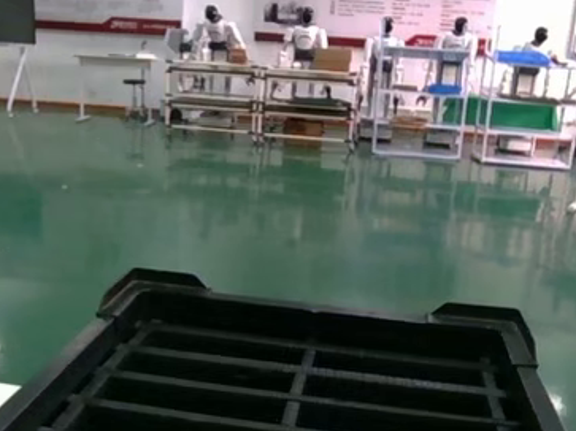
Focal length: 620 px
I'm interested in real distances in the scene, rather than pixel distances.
* **spatial distance pixel [57, 40] to pixel [292, 176]:** 3.47 metres.
* **Distance (pixel [314, 24], pixel [545, 254]):** 3.86 metres.
* **depth of pixel [545, 254]:** 3.56 metres.
* **nearer of pixel [314, 24] and pixel [292, 176]:** Pixel [292, 176].
* **pixel [199, 0] camera distance:** 6.49 metres.
